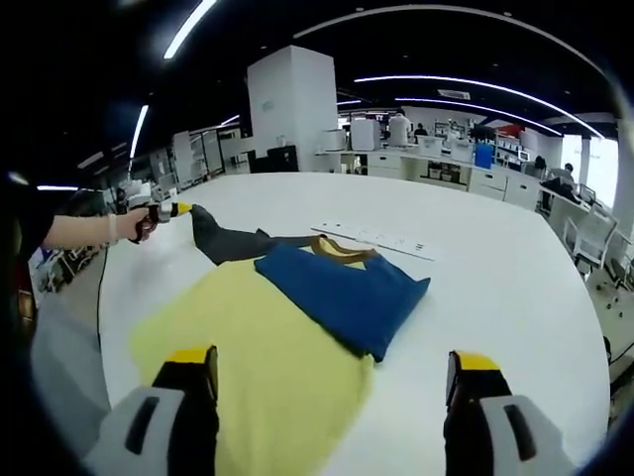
Input: The white pillar at pixel (287, 109) closer than the white table at pixel (495, 288)?
Output: no
Input: The thin white strip at pixel (374, 238) — depth?
Output: roughly 441 mm
Input: How far from the camera would you say the yellow garment at pixel (263, 362) is?
Output: roughly 210 mm
